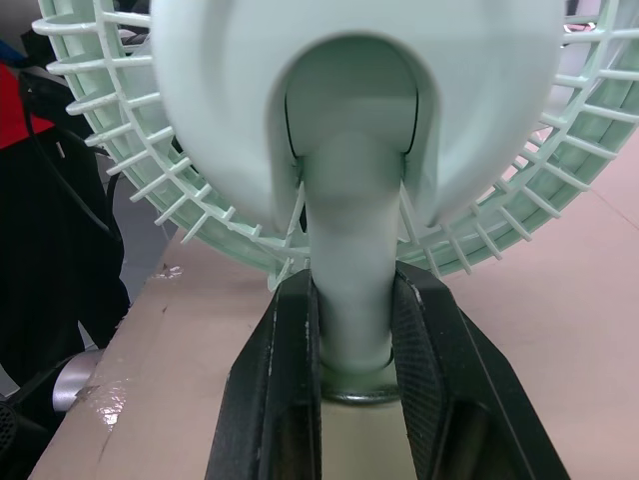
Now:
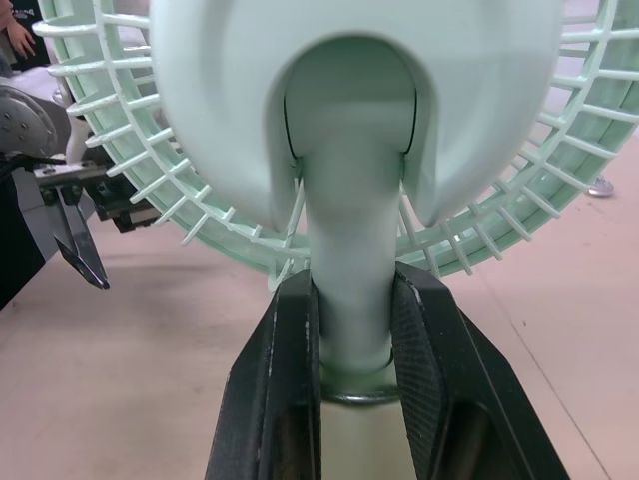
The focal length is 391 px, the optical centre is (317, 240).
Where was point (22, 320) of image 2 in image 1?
[180, 283]
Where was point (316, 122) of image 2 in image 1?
moved
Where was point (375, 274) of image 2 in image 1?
moved
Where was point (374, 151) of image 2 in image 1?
moved
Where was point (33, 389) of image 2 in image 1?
[220, 353]
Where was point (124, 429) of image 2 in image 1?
hidden
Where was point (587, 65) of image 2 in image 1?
moved
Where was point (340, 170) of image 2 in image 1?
moved
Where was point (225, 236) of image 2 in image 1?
moved
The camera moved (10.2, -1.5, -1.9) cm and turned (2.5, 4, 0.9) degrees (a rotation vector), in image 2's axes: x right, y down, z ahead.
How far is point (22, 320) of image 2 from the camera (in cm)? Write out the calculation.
In image 1: (180, 283)
Lens distortion: small
With the camera's turn undone = (180, 283) rotated by (-2.5, -4, -0.9) degrees = (148, 304)
Shift in x = 148 − 22 = 126 px
Pixels from centre = 148 − 317 = -169 px
Depth = (focal length × move right − pixels from centre × move ahead) ÷ shift = (391 × 10.2 − (-169) × (-1.9)) ÷ 126 = (3988.2 − 321.1) ÷ 126 = 3667.1 ÷ 126 = 29.1 cm
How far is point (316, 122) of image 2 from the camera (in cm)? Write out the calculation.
In image 1: it moved, so can't triangulate
Estimated depth ≈ 6.3 cm
